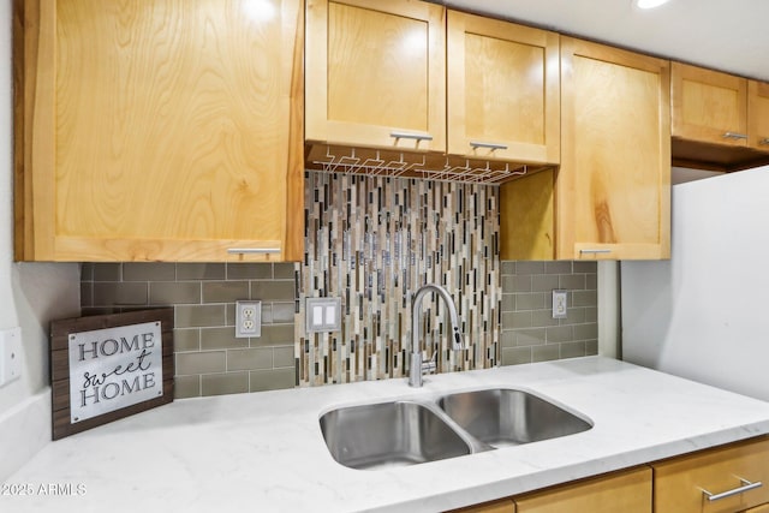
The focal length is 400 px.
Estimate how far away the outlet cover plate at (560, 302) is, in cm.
170.7
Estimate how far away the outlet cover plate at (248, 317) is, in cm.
129.4
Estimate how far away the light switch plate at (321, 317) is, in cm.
136.8
